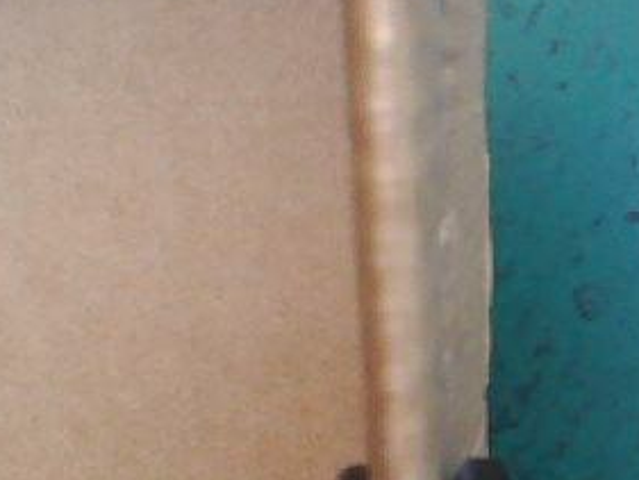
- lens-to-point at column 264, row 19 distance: 17 cm.
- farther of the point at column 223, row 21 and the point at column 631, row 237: The point at column 631, row 237.
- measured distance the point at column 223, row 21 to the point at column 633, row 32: 15 cm.
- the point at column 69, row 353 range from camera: 18 cm.
